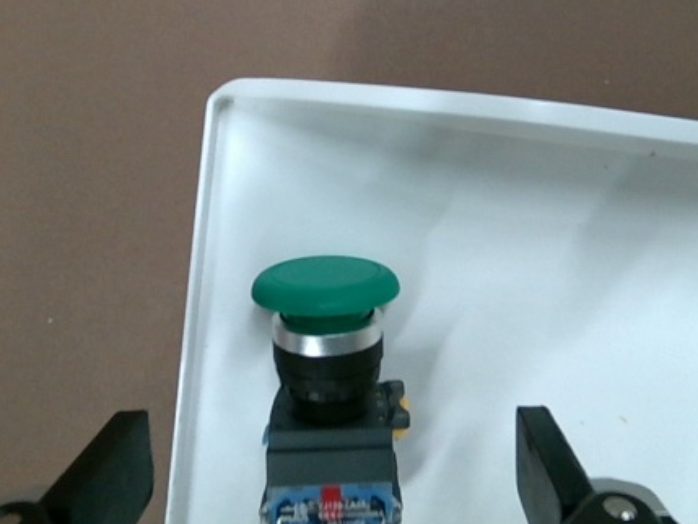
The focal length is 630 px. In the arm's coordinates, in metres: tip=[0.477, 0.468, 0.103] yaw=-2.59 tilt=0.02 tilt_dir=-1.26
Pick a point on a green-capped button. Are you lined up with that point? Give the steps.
Green-capped button: pixel (326, 407)
Spot straight below the gripper: (333, 420)
Gap right in the picture: about -0.002 m
Gap up in the picture: about 0.005 m
Picture right, in the arm's axes = (cos(yaw), sin(yaw)) = (cos(-2.59), sin(-2.59)) = (-0.852, -0.524)
Picture up, in the arm's axes = (-sin(yaw), cos(yaw)) = (0.524, -0.852)
Move = gap right * picture right + gap up * picture up = -0.002 * (-0.852, -0.524) + 0.005 * (0.524, -0.852) = (0.004, -0.003) m
Goal = tip + move = (0.477, 0.468) + (0.004, -0.003) = (0.481, 0.465) m
Length of the move = sqrt(0.004^2 + (-0.003)^2) = 0.005 m
Lined up (within 0.02 m)? 0.005 < 0.02, so yes
